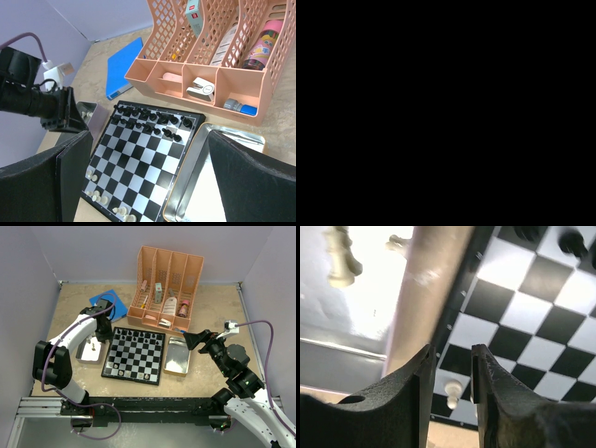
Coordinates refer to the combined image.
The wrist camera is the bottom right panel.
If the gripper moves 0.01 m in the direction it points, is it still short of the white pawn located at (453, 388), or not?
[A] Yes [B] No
A
